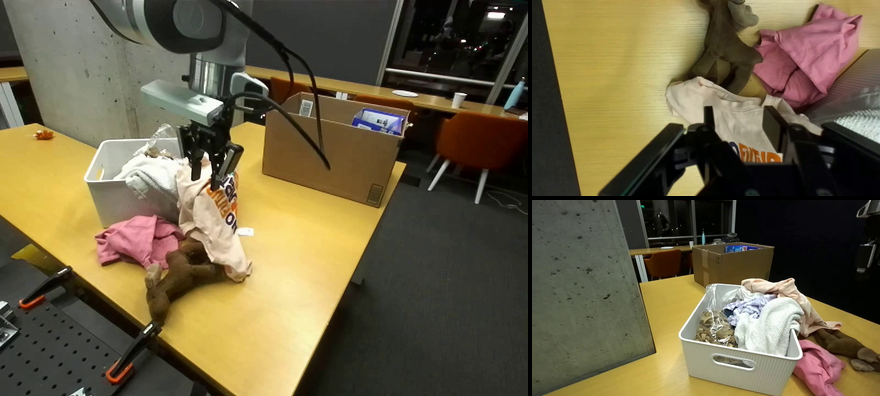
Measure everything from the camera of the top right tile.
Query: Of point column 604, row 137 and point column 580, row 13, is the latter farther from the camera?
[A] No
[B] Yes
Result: A
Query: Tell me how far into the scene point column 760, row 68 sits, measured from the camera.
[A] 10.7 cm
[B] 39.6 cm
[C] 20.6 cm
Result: B
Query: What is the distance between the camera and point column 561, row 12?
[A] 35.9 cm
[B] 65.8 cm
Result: A
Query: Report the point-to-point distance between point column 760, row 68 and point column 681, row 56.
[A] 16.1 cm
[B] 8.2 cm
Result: A
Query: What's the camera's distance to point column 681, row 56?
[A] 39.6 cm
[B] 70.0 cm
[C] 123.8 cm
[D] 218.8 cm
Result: A
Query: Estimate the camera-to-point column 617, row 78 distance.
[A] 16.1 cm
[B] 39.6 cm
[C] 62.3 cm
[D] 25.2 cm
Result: B
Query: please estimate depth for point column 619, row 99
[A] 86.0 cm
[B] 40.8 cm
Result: B
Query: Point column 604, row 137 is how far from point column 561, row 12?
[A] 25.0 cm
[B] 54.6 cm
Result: A
